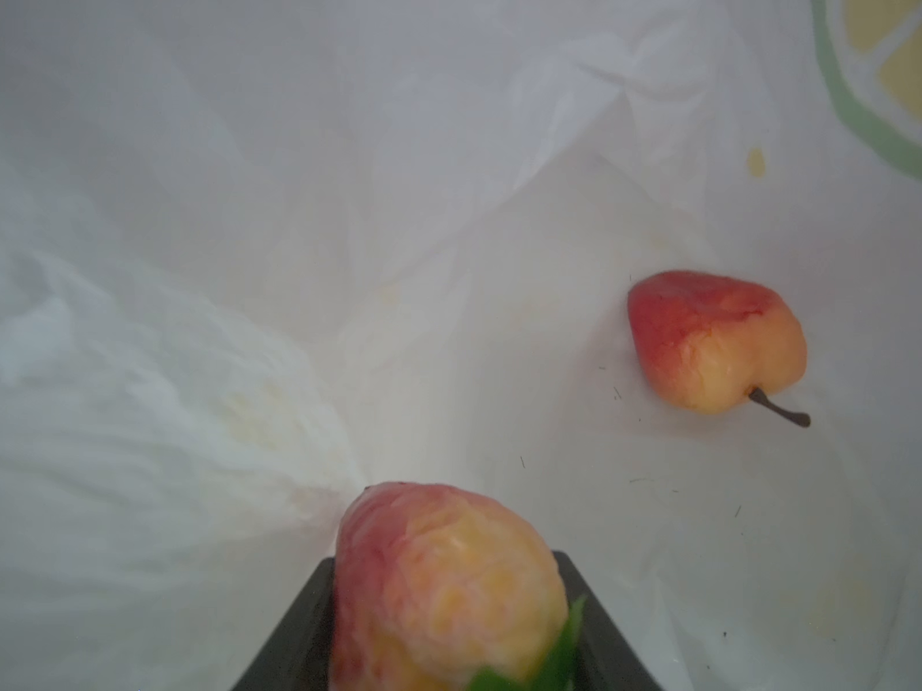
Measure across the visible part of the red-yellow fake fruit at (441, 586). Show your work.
Actual span ~ 4.5 cm
Edges: (335, 586), (564, 586)
Apparent span = 564 - 335 = 229 px
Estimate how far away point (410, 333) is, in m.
0.22
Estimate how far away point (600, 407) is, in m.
0.20
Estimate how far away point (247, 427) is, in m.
0.22
